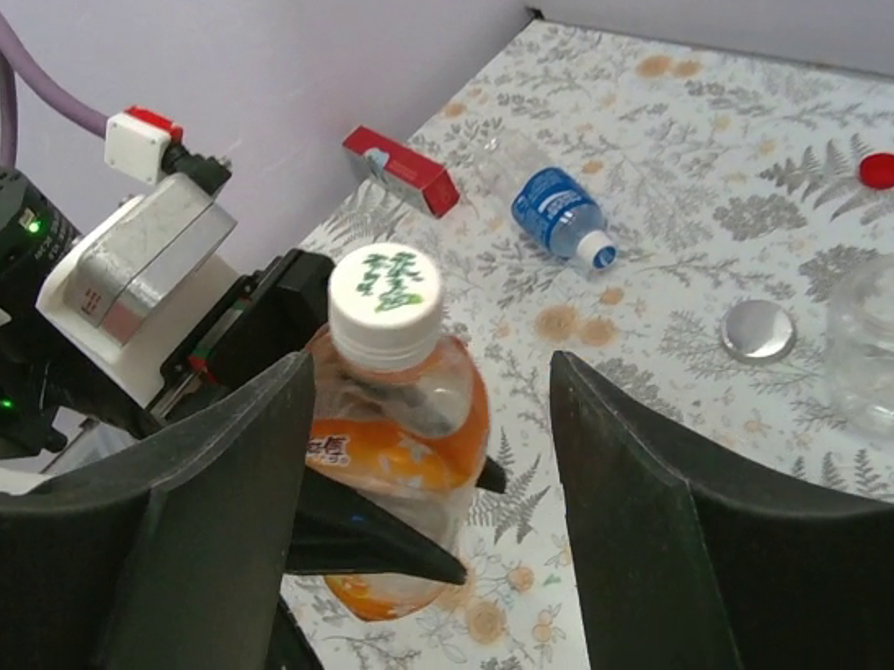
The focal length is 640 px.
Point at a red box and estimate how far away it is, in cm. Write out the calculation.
Position in the image: (420, 180)
Edge pixels: (390, 188), (413, 151)
Span in pixels = √((413 − 390)² + (188 − 151)²) = 44 px
Actual span ≈ 5.3 cm
Distance = focal length × actual span / span in pixels = 640 × 5.3 / 44 = 77.1 cm
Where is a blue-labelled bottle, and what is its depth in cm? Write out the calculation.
Position in the image: (545, 201)
Edge pixels: (523, 229), (572, 179)
Span in pixels = √((572 − 523)² + (229 − 179)²) = 70 px
Actual span ≈ 6.6 cm
Distance = focal length × actual span / span in pixels = 640 × 6.6 / 70 = 60.3 cm
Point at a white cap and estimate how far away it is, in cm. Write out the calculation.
Position in the image: (387, 287)
Edge pixels: (385, 243), (385, 370)
Span in pixels = 370 − 243 = 127 px
Actual span ≈ 3.4 cm
Distance = focal length × actual span / span in pixels = 640 × 3.4 / 127 = 17.1 cm
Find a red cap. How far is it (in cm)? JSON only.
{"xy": [883, 168], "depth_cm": 52.2}
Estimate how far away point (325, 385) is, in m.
0.194
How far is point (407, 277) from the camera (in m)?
0.166
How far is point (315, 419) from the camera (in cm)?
20.0
